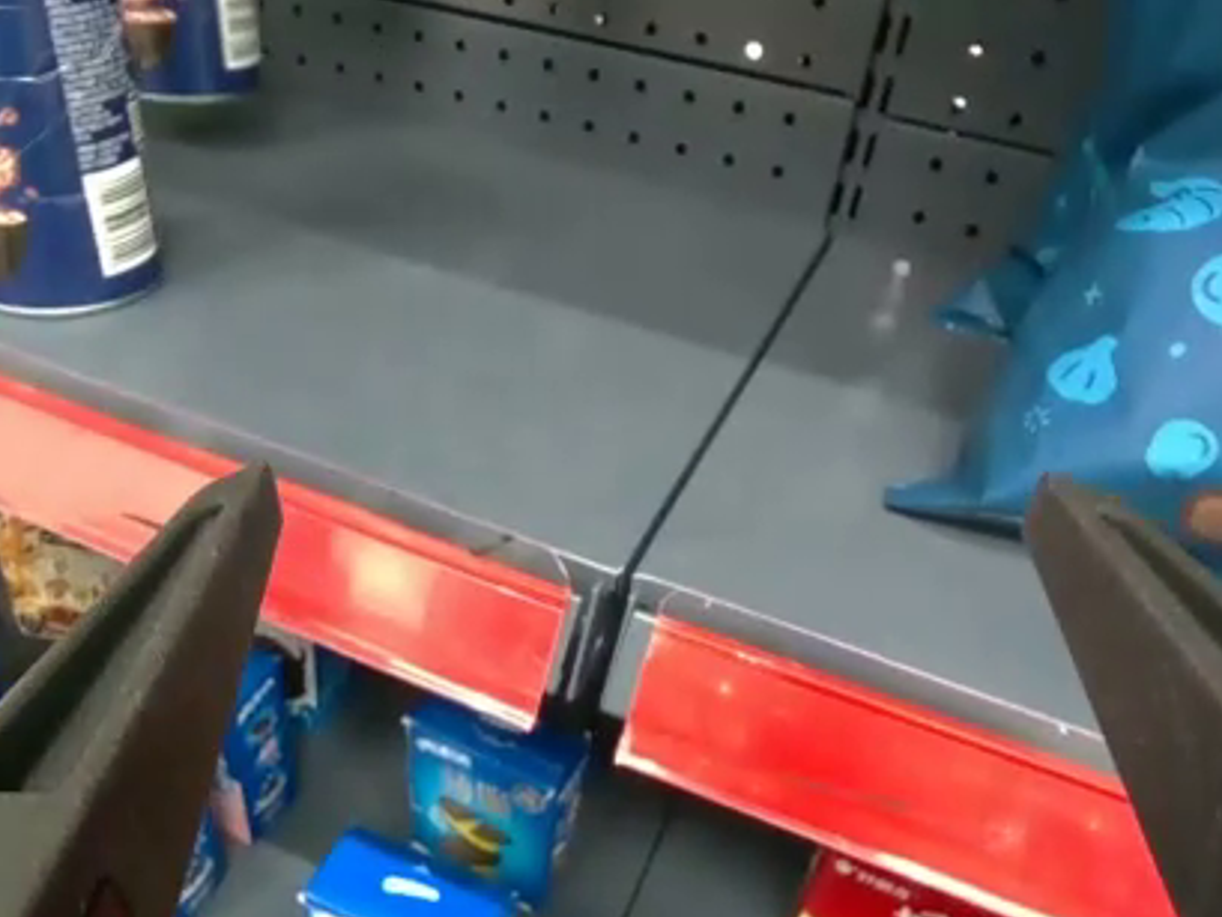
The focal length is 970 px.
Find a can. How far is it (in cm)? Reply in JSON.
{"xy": [7, 67], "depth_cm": 27.3}
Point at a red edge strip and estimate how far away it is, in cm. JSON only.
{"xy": [844, 766], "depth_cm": 24.2}
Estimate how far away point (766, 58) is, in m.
0.443
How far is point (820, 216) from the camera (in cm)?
47.3
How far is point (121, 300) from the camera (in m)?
0.331
